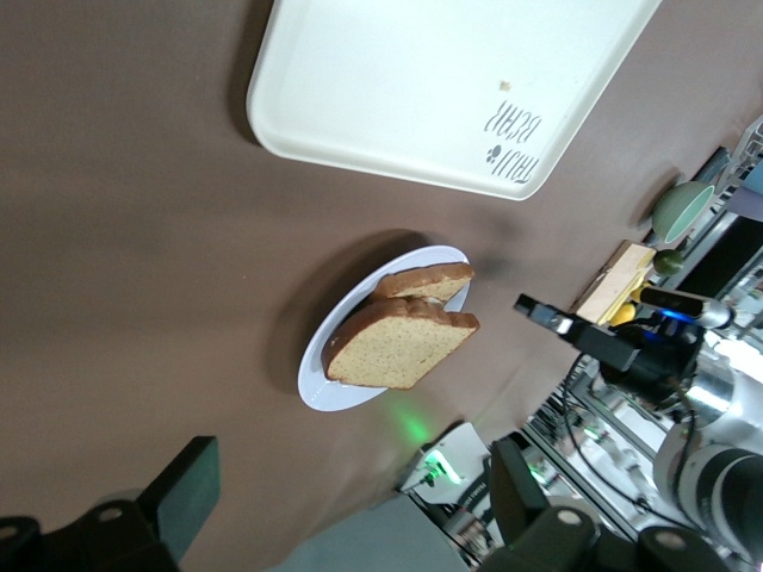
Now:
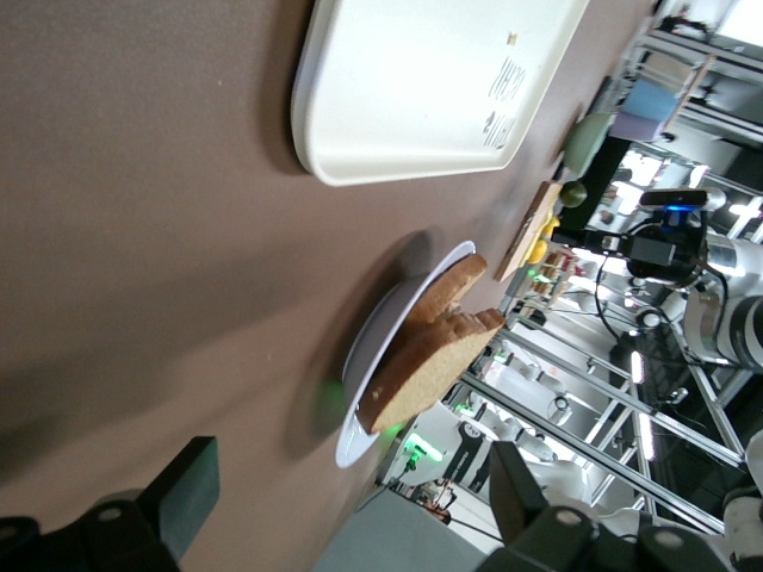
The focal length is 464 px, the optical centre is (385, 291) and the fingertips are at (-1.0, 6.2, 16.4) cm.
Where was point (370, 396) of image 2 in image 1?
[329, 344]
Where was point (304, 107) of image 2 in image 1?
[250, 96]
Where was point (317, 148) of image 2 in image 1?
[260, 123]
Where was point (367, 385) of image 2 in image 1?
[330, 336]
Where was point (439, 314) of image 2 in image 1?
[401, 294]
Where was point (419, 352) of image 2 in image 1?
[370, 316]
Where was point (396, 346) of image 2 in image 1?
[356, 309]
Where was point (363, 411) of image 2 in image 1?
[323, 356]
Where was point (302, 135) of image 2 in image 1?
[250, 114]
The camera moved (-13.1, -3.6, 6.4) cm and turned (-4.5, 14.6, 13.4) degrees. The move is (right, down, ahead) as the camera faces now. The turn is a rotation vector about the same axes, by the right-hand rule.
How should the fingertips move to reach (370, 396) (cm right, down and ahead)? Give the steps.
Same point in image 1: (329, 344)
Lens distortion: small
Corrected for the turn = (329, 344) rotated by (4.5, -14.6, -13.4) degrees = (215, 336)
Disparity in x = 215 − 370 = -155 px
Pixels from centre = 215 − 385 = -170 px
Depth = (focal length × move right − pixels from centre × move ahead) / disparity = (464 × (-13.1) − (-170) × 6.4) / (-155) = (-6078.4 − (-1088)) / (-155) = -4990.4 / (-155) = 32.2 cm
Right of the camera = (x − centre x) × depth / focal length = (370 − 385) × 32.2 / 464 = -1.0 cm
Down from the camera = (y − centre y) × depth / focal length = (396 − 291) × 32.2 / 464 = 7.3 cm
Offset = (right, down, depth) − fingertips = (-1.0, 7.3, 32.2) − (-1.0, 6.2, 16.4) = (0.0, 1.1, 15.8) cm
Between the fingers? no
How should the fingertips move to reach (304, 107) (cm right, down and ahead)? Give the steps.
Same point in image 1: (250, 96)
Lens distortion: small
Corrected for the turn = (250, 96) rotated by (4.5, -14.6, -13.4) degrees = (44, 81)
Disparity in x = 44 − 304 = -260 px
Pixels from centre = 44 − 385 = -341 px
Depth = (focal length × move right − pixels from centre × move ahead) / disparity = (464 × (-13.1) − (-341) × 6.4) / (-260) = (-6078.4 − (-2182.4)) / (-260) = -3896 / (-260) = 15.0 cm
Right of the camera = (x − centre x) × depth / focal length = (304 − 385) × 15.0 / 464 = -2.6 cm
Down from the camera = (y − centre y) × depth / focal length = (107 − 291) × 15.0 / 464 = -5.9 cm
Offset = (right, down, depth) − fingertips = (-2.6, -5.9, 15.0) − (-1.0, 6.2, 16.4) = (-1.6, -12.1, -1.4) cm
Between the fingers? no
